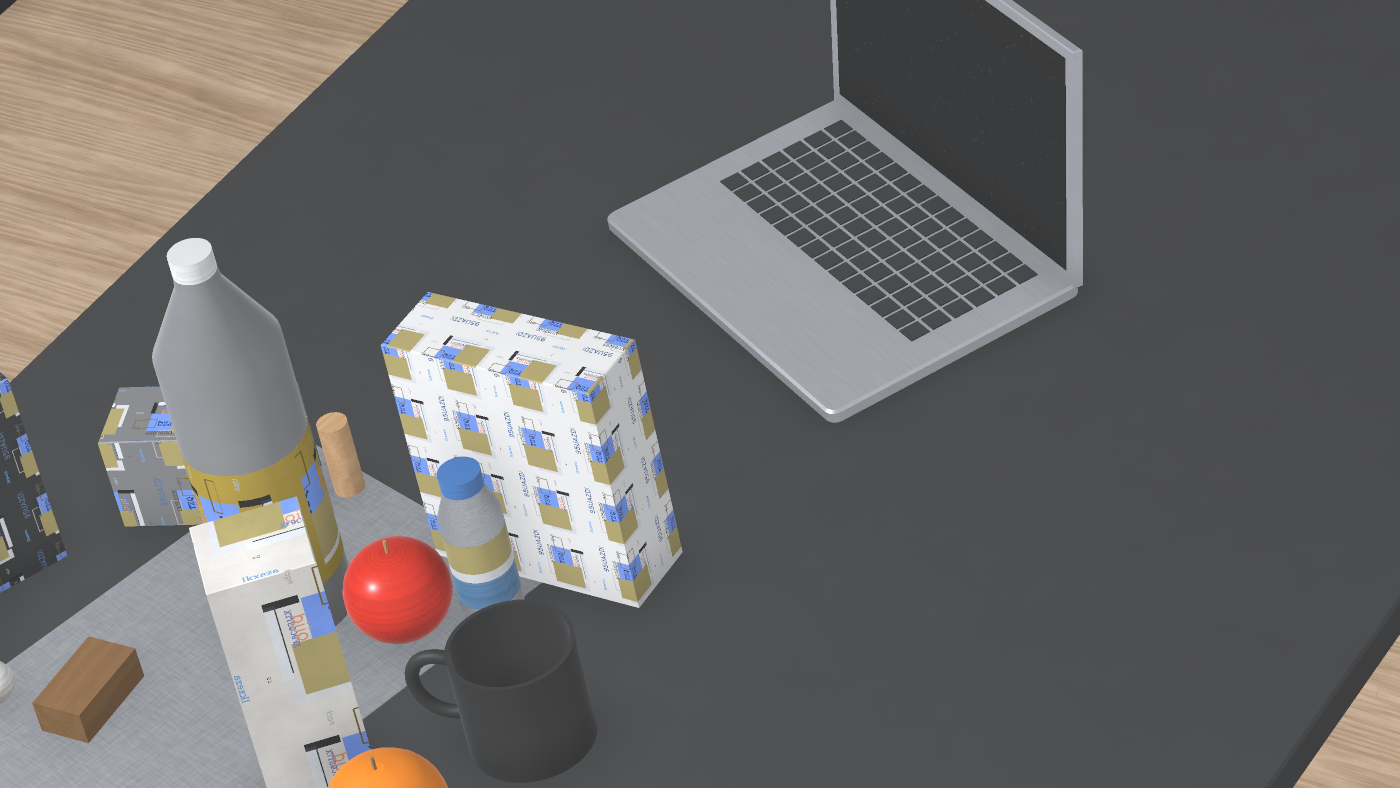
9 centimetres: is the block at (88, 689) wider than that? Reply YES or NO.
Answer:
NO
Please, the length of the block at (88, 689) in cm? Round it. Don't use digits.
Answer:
Eight centimetres
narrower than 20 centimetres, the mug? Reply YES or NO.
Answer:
YES
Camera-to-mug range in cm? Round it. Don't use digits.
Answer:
Two hundred ninety-three centimetres
